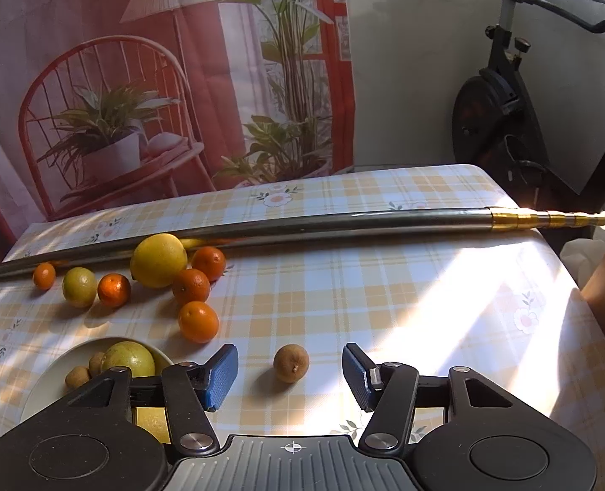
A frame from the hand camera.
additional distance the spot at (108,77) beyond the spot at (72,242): 3.3 inches
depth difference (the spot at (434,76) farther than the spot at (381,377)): 41.0 inches
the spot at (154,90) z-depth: 23.2 inches
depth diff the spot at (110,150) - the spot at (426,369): 14.7 inches
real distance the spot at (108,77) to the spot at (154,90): 4.5 inches
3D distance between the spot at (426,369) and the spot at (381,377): 6.2 inches
